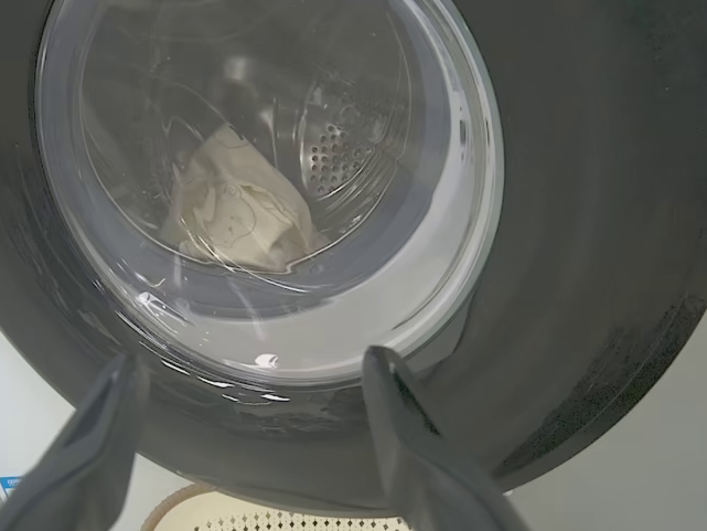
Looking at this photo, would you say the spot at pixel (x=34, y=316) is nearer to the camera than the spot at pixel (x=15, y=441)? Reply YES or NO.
YES.
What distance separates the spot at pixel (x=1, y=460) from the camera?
Estimated at 18.3 in.
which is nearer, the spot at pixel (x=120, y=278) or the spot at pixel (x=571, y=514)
I'd say the spot at pixel (x=120, y=278).
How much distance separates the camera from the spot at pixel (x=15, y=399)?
About 17.0 in from the camera.
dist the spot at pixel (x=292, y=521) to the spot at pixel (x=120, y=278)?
approx 11.7 in
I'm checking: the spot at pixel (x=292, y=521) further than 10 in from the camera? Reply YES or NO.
YES.
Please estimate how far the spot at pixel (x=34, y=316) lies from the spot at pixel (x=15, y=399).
~4.9 in
